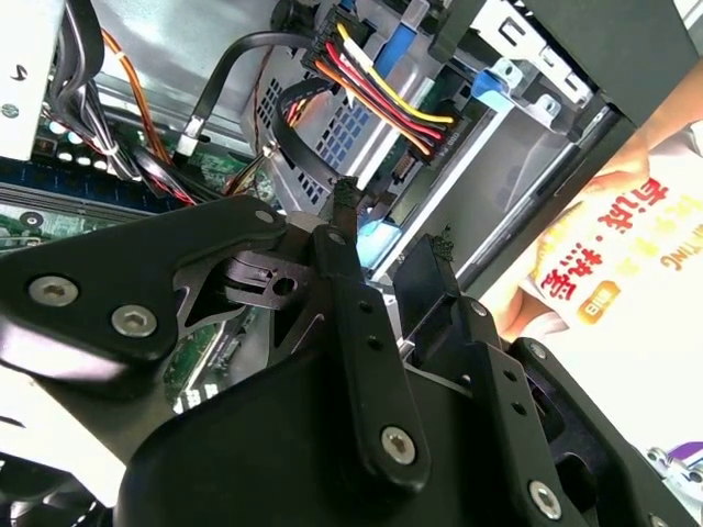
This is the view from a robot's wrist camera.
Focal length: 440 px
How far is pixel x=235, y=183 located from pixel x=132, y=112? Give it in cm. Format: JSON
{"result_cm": 8.0}
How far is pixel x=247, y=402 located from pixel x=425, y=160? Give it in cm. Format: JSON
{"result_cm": 13.5}
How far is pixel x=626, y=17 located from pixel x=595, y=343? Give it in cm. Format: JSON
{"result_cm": 64.4}
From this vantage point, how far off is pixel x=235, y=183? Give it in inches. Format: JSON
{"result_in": 10.2}
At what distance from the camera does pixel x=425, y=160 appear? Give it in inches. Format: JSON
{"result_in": 7.0}
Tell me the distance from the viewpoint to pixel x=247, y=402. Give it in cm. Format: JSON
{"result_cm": 6.8}
